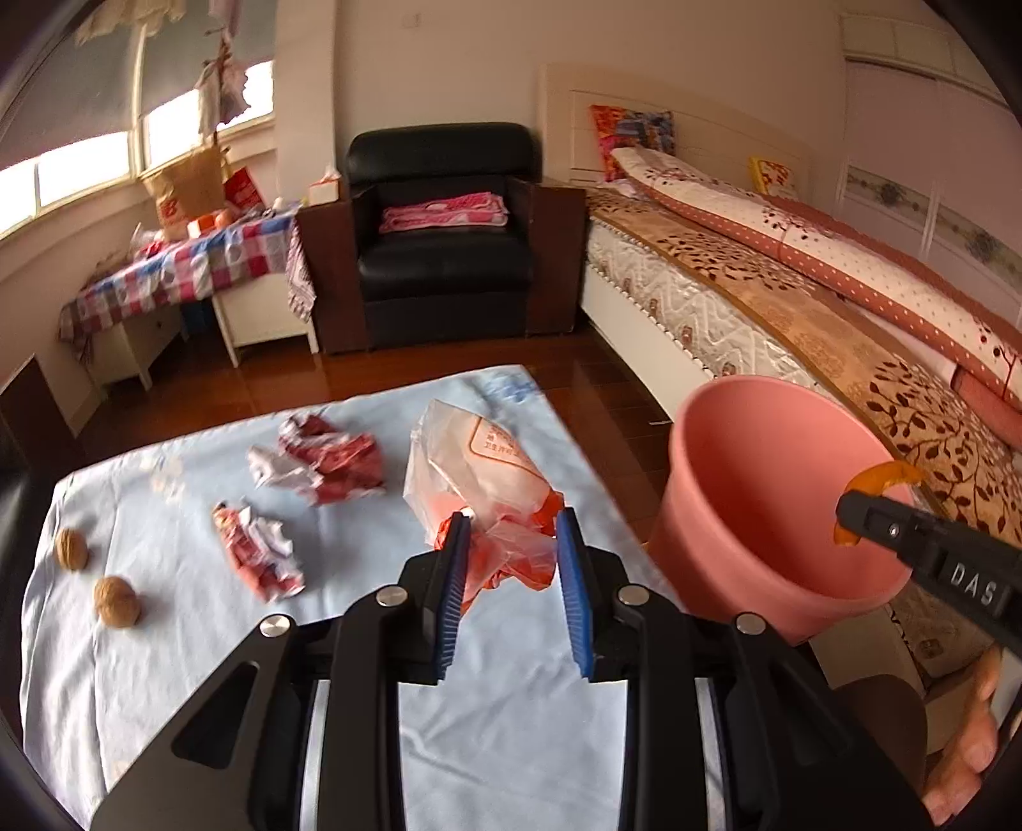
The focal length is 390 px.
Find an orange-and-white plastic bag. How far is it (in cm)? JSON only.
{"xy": [466, 465], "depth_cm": 13.3}
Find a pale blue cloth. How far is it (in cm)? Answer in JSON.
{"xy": [512, 743], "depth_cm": 13.3}
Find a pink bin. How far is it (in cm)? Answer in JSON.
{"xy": [764, 457], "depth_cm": 33.0}
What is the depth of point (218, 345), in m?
1.393
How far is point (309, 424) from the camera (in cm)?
23.7
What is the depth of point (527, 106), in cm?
138.6
